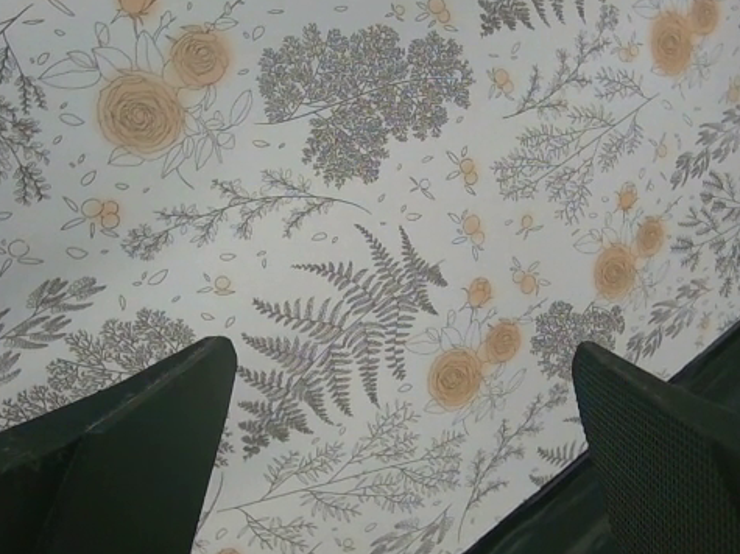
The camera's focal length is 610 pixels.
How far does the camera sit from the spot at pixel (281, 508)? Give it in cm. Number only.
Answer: 35.5
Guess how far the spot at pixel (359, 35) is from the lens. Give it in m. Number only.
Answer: 0.341
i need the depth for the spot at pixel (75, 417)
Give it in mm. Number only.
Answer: 95
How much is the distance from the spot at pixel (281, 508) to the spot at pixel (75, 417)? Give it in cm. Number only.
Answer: 28.4
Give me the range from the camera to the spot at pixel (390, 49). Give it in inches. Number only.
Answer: 13.7
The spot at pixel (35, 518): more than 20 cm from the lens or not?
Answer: no
